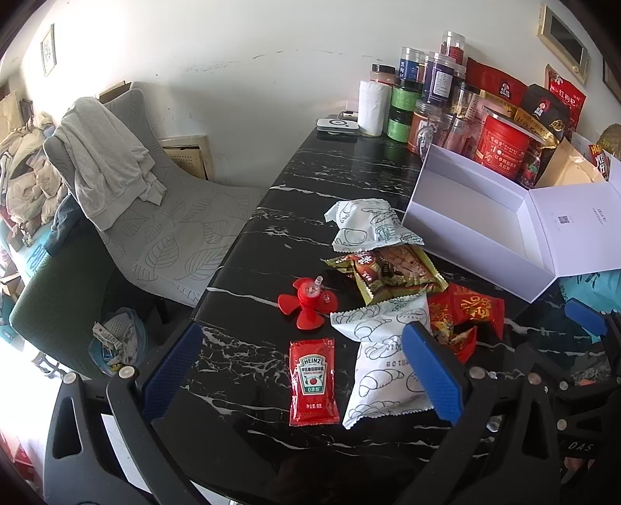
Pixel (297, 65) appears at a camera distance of 544 millimeters.
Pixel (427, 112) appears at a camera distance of 390 millimeters.
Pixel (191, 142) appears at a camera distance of 827 millimeters.
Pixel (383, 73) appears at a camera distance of 440 millimeters.
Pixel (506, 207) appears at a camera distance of 337 millimeters.
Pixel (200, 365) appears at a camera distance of 196 millimeters.
